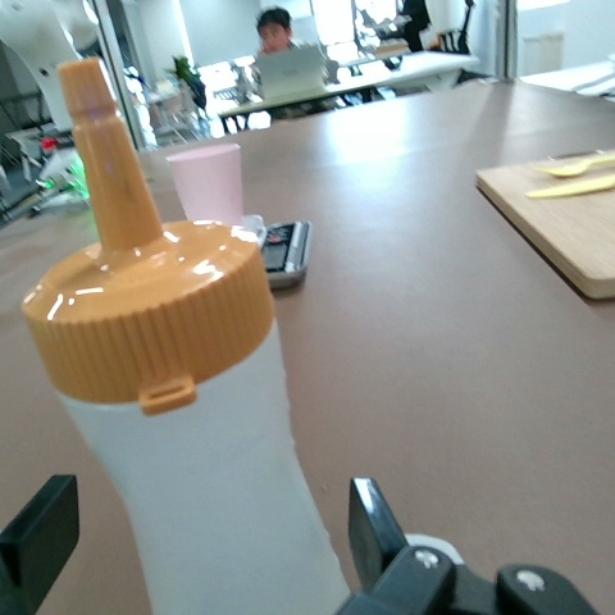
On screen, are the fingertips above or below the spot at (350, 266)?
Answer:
Below
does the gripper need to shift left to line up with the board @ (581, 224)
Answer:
No
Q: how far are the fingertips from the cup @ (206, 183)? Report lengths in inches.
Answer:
15.0 in
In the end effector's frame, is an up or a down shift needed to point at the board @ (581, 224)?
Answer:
Up
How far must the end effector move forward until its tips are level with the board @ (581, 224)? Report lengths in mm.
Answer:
268 mm
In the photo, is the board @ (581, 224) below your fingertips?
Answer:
No
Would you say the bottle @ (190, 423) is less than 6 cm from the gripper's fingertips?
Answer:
No
